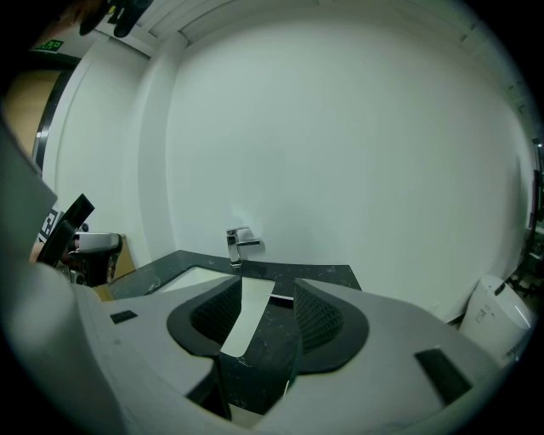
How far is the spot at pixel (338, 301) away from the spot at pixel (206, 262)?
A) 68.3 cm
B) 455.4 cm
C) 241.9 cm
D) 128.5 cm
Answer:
A
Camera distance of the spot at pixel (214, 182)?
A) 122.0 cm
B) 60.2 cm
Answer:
B
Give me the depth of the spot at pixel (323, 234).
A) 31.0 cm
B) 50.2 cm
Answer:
B
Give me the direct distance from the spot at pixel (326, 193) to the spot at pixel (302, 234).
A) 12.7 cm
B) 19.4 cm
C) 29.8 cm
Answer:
B
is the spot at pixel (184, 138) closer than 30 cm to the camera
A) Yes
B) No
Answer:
B
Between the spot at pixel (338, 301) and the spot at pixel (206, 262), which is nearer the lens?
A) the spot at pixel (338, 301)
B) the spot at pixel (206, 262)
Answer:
A
